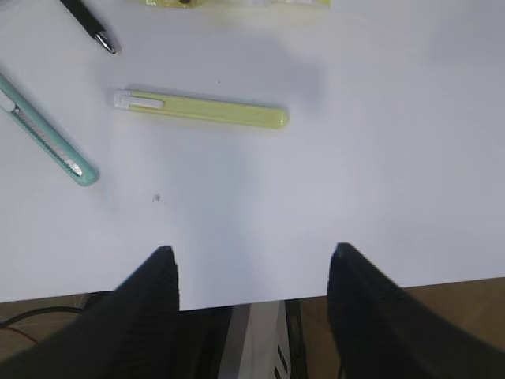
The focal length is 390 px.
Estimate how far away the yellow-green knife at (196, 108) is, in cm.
28.6
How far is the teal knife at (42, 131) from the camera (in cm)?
28.8
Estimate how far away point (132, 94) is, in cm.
28.6
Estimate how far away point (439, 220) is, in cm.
29.6
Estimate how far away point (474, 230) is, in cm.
29.6
